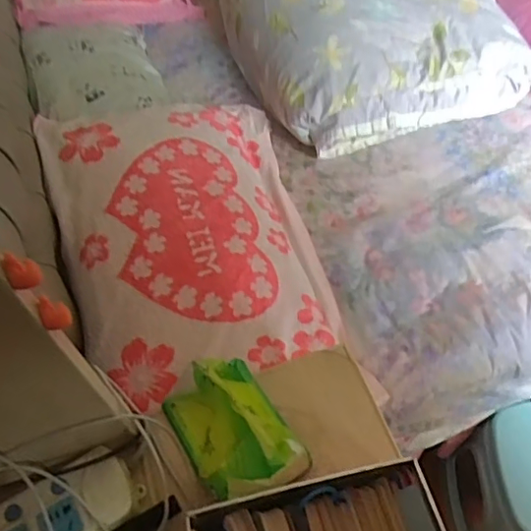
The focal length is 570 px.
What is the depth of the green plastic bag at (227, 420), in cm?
52.4
